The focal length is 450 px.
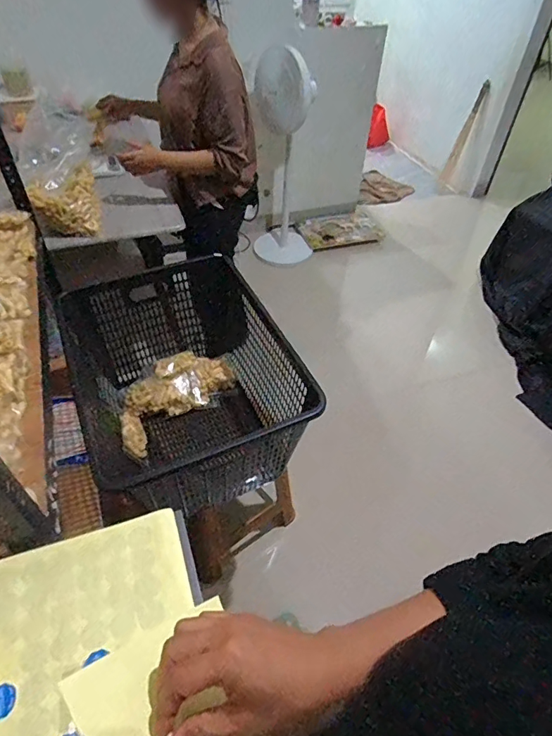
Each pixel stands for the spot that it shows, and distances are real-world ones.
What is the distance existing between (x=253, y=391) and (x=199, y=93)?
75.7cm

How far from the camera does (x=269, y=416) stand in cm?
115.3

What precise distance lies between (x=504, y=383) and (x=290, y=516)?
3.185ft

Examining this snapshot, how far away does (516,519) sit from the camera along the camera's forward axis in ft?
5.990

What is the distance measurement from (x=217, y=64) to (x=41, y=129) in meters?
0.450

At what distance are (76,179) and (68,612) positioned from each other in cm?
102.1

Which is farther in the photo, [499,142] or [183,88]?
[499,142]

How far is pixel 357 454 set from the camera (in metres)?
2.065

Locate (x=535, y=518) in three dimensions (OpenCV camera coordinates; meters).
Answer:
(1.037, 0.604, 1.807)

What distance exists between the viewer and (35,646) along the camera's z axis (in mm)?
468

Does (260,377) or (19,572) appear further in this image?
(260,377)

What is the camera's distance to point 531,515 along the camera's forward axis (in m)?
1.809

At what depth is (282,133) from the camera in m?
1.905

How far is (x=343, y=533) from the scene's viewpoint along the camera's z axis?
2.040 meters

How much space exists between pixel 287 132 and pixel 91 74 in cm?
75.4

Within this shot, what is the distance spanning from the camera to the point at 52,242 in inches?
46.00

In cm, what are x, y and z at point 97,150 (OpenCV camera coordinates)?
(-53.6, -65.3, 135.9)

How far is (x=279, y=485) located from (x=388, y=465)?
37.36 inches

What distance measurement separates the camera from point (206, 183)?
50.18 inches

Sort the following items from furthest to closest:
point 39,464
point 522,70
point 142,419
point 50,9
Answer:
point 522,70 → point 50,9 → point 142,419 → point 39,464

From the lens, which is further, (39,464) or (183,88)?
(183,88)

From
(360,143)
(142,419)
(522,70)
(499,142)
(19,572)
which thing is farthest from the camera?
(360,143)

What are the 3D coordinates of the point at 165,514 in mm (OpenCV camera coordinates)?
(-138, 183, 567)
